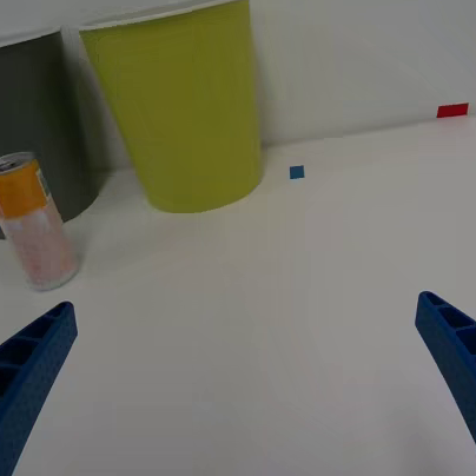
longest dimension the can
=> 13.6 cm
